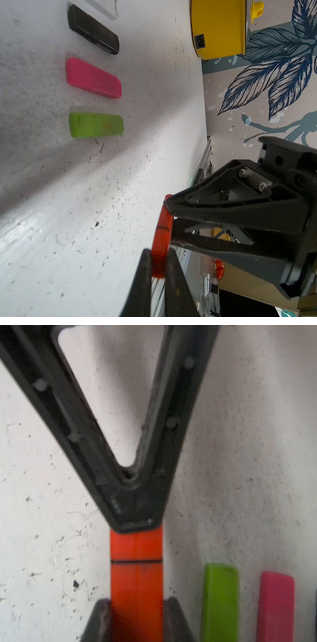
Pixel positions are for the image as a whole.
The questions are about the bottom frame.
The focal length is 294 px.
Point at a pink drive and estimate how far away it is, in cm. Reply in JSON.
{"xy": [274, 630], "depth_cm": 16.8}
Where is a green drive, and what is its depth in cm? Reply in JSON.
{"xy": [221, 622], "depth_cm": 16.3}
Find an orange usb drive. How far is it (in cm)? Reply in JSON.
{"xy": [136, 581], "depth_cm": 9.3}
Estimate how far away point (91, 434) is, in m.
0.079
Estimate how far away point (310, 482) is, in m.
0.202
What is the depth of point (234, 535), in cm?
18.4
